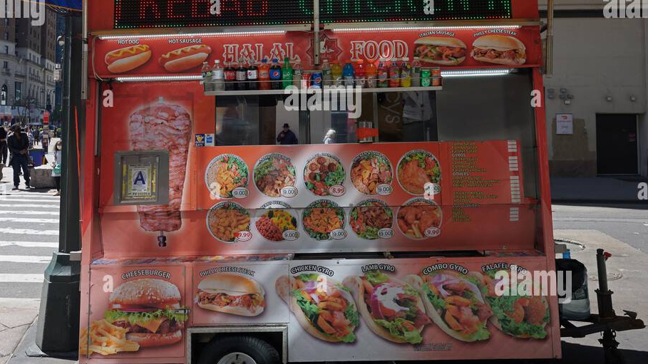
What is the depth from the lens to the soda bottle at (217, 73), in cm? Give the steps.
Edge pixels: (217, 60), (217, 91)
Actual size parallel to the image plane ≈ 24.3 cm
Apparent size = 91 - 60 = 31 px
Focal length ≈ 560 px
Distance = focal length * actual size / apparent size = 560 * 24.3 / 31 = 439.0 cm
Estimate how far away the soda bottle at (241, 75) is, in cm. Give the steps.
Edge pixels: (241, 63), (241, 90)
Actual size parallel to the image plane ≈ 21.3 cm
Apparent size = 90 - 63 = 27 px
Distance = focal length * actual size / apparent size = 560 * 21.3 / 27 = 441.8 cm
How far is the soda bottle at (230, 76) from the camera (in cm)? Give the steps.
Edge pixels: (229, 65), (230, 90)
Actual size parallel to the image plane ≈ 19.8 cm
Apparent size = sqrt((230 - 229)^2 + (90 - 65)^2) = 25 px
Distance = focal length * actual size / apparent size = 560 * 19.8 / 25 = 443.5 cm
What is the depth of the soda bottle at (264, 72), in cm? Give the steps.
Edge pixels: (263, 59), (264, 90)
Actual size parallel to the image plane ≈ 24.3 cm
Apparent size = sqrt((264 - 263)^2 + (90 - 59)^2) = 31 px
Distance = focal length * actual size / apparent size = 560 * 24.3 / 31 = 439.0 cm
